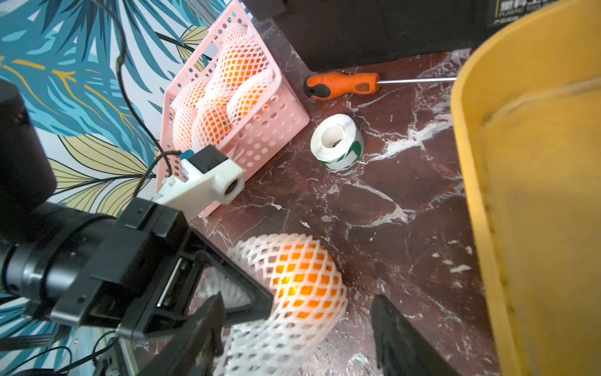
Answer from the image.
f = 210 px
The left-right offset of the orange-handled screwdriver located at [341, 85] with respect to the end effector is 0.054 metres to the right.
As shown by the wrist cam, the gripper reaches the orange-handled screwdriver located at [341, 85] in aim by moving up.
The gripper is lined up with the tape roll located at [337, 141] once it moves 0.044 metres to the right and 0.024 metres up.
